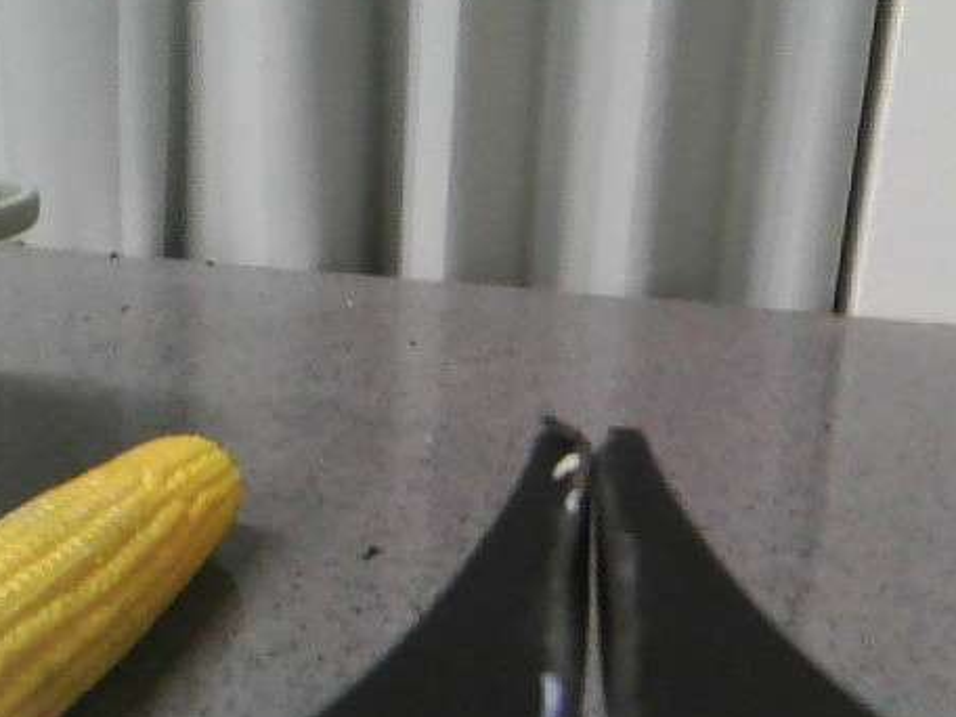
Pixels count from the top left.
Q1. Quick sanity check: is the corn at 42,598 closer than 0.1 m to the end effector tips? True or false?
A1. false

